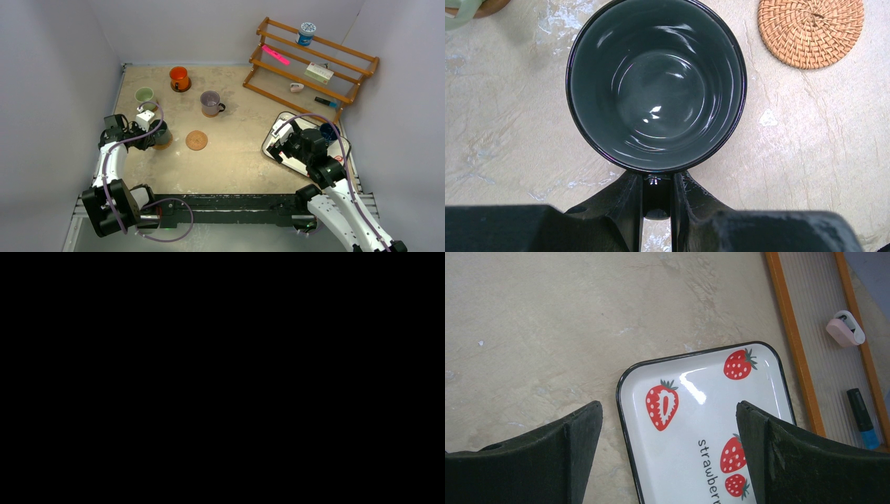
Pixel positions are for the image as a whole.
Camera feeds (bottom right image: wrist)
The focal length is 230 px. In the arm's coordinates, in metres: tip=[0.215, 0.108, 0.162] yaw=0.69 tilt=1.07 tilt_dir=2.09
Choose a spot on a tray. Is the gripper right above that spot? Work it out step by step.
Tray: pixel (696, 378)
Going straight down, the gripper lands at: (634, 410)
Offset right in the picture ≈ 0.088 m
Offset up in the picture ≈ 0.047 m
Picture right, in the arm's axes = (cos(yaw), sin(yaw)) = (cos(0.69), sin(0.69)) = (0.771, 0.637)
Picture up, in the arm's axes = (-sin(yaw), cos(yaw)) = (-0.637, 0.771)
Move = offset right · picture right + offset up · picture up = 0.088 · (0.771, 0.637) + 0.047 · (-0.637, 0.771) = (0.038, 0.092) m
Goal = tip + move = (0.215, 0.108) + (0.038, 0.092) = (0.253, 0.200) m
Length of the move = √(0.038² + 0.092²) = 0.100 m
Lined up (within 0.02 m)? 0.100 ≥ 0.02, so no
